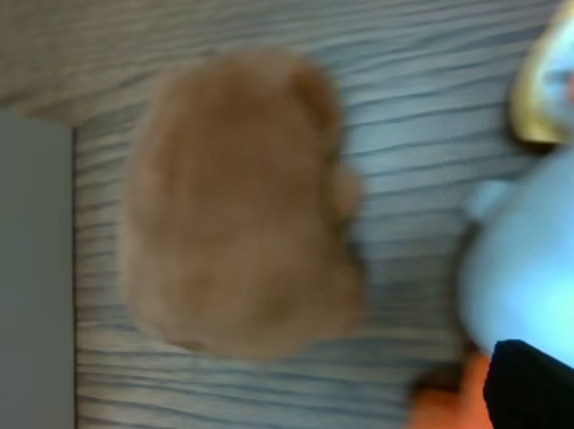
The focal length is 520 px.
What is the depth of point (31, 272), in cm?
21.4
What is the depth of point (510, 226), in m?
0.159
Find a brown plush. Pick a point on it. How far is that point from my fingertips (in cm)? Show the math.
Where the fingertips would meet: at (231, 371), depth ≈ 9.5 cm
Brown plush: at (239, 269), depth ≈ 14.6 cm
Forward = object depth − fingertip depth = 14.6 − 9.5 = 5.1 cm
Right of the fingertips ≈ 0.2 cm
Down from the fingertips ≈ -1.0 cm
Straight-line distance = √(forward² + right² + down²) = √(5.1² + 0.2² + (-1.0)²) = 5.2 cm
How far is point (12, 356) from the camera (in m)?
0.199
